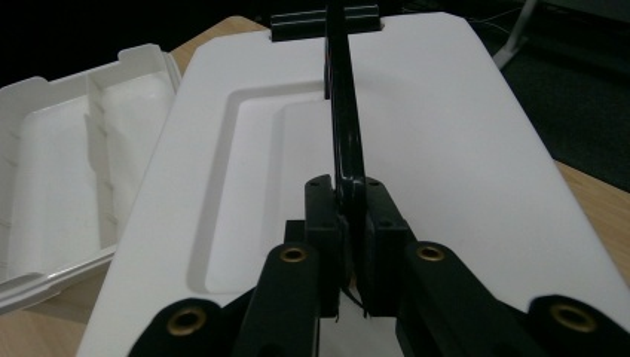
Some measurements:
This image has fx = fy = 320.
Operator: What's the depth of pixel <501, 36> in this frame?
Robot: 1605 mm
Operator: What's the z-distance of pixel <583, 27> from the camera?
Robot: 1549 mm
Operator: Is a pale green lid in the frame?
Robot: no
